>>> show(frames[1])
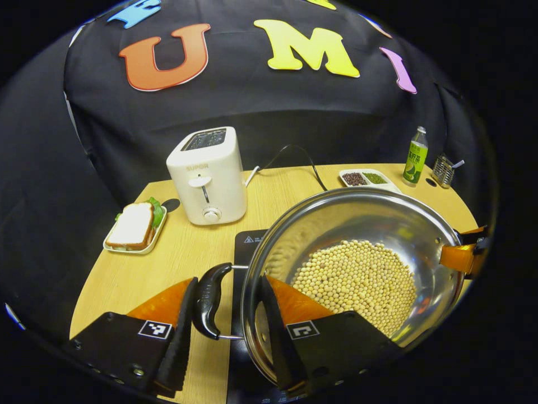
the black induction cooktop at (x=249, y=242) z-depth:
24.7 cm
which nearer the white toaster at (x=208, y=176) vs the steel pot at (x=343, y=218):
The steel pot
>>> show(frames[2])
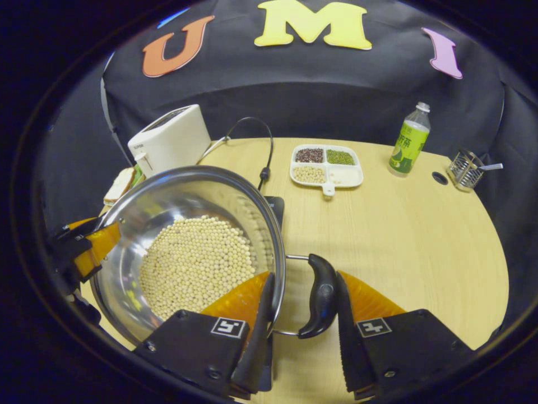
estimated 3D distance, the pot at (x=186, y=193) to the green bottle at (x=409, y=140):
42.9 cm
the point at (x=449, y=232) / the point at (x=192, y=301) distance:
47.3 cm
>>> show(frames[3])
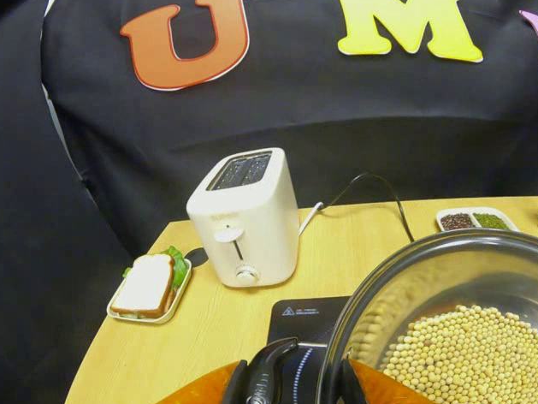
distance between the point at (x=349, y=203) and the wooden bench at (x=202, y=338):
47.0 cm
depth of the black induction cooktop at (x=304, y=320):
26.4 cm
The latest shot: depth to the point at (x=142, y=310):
33.9 cm
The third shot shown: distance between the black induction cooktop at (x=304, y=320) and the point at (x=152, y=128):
58.1 cm
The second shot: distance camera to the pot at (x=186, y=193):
23.4 cm
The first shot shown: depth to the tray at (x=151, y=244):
26.7 cm
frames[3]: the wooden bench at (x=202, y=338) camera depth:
31.5 cm
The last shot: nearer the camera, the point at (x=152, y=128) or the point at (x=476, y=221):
The point at (x=476, y=221)
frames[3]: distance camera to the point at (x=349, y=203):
63.1 cm
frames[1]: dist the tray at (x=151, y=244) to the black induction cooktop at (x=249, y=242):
18.6 cm
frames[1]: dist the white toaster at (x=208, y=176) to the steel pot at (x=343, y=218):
21.1 cm
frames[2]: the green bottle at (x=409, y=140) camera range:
26.9 cm
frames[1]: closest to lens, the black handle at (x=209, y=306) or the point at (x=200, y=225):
The black handle at (x=209, y=306)
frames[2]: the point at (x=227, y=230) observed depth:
22.5 cm
